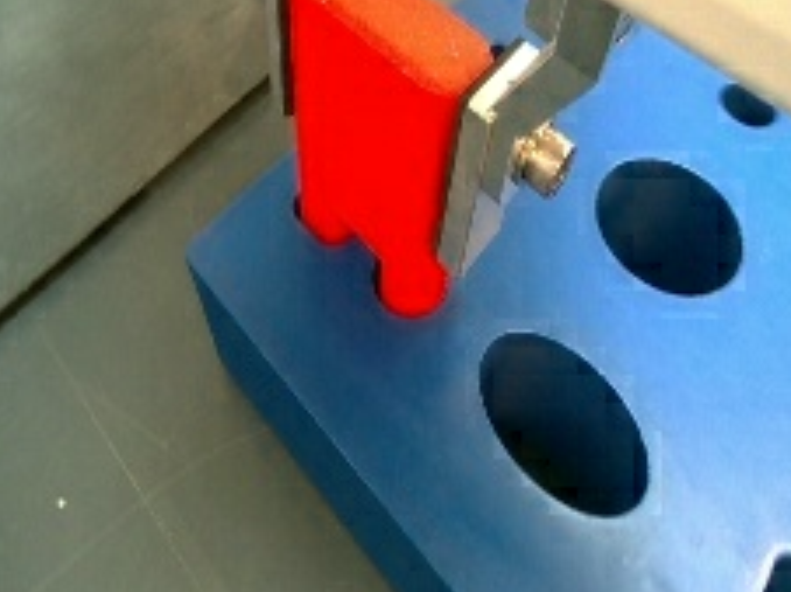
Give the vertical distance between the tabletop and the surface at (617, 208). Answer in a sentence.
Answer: It's 2.9 cm up.
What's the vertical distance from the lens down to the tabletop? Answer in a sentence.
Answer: It's 18.4 cm up.
